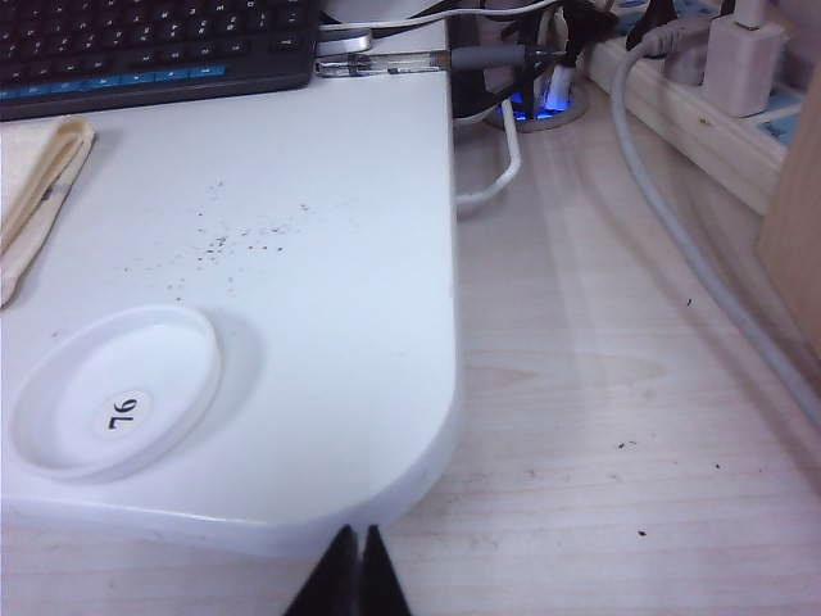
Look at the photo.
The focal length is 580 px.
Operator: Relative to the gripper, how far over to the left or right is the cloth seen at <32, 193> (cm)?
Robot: Left 17.9 cm
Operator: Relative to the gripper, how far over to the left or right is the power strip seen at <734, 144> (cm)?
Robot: Right 16.5 cm
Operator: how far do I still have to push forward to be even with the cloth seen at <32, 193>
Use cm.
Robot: 20.1 cm
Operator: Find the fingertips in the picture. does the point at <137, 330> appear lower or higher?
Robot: Higher
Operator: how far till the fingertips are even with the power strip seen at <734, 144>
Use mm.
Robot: 238 mm
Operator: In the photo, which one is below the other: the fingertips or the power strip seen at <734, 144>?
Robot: The fingertips
